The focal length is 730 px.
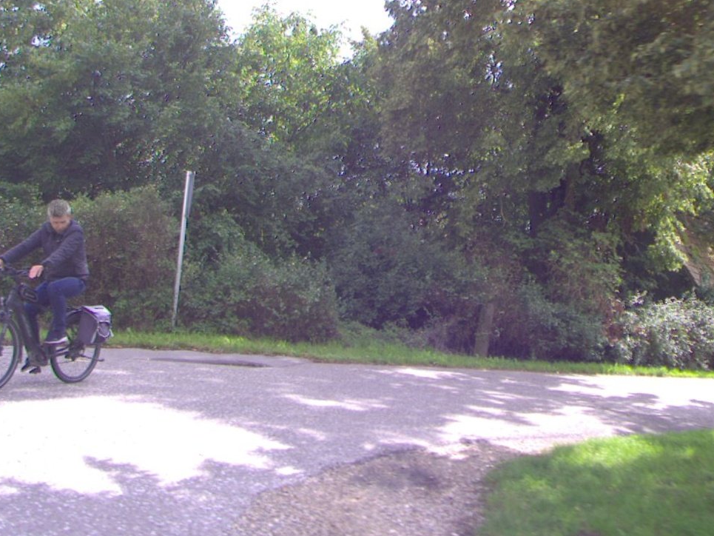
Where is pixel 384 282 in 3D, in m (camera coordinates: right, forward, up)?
(0.61, 15.78, -0.30)

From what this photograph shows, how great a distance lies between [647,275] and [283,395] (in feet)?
56.0

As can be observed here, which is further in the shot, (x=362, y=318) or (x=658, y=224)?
(x=658, y=224)

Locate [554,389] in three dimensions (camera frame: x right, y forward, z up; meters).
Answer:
(3.34, 12.09, -1.97)

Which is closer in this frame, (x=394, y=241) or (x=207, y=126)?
(x=207, y=126)

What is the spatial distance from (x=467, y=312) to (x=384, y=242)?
2519 millimetres

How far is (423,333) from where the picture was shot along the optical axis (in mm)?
14887

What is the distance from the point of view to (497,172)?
18043 millimetres

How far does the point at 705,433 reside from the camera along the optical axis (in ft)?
29.9

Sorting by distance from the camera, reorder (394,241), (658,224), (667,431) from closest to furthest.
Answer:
(667,431), (394,241), (658,224)

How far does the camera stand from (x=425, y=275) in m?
16.1

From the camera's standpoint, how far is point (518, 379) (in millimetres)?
12756

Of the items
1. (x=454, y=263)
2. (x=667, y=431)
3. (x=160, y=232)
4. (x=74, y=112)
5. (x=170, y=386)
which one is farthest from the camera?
(x=454, y=263)

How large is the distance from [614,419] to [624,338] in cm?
729

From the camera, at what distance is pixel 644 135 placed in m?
8.01

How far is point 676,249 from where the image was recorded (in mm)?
19262

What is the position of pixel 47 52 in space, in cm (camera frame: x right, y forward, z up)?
(-573, 1400, 384)

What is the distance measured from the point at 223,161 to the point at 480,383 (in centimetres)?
797

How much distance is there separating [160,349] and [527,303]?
8.06 m

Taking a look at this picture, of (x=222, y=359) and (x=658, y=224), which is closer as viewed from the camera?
(x=222, y=359)

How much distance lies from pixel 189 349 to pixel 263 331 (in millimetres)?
2460

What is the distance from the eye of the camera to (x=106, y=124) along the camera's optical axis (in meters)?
14.8

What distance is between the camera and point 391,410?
8444mm
